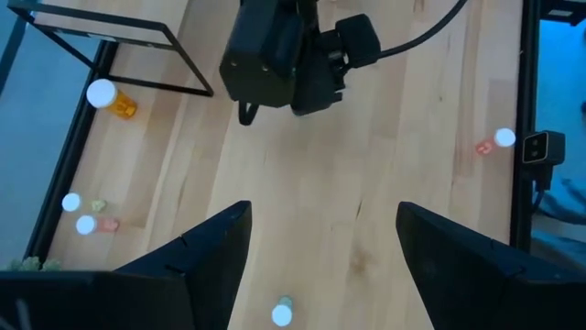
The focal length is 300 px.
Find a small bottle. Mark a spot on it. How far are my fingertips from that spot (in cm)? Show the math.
Where the fingertips would meet: at (322, 220), depth ≈ 11.0 cm
Small bottle: at (104, 95), depth ≈ 45.2 cm
Ahead = object depth - fingertip depth = 45.2 - 11.0 = 34.2 cm
Right of the fingertips ≈ -30.3 cm
Down from the fingertips ≈ -13.0 cm
Straight-line distance = √(ahead² + right² + down²) = √(34.2² + (-30.3)² + (-13.0)²) = 47.5 cm
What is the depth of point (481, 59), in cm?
51.5
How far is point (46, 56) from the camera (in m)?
1.46
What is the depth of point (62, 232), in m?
0.47
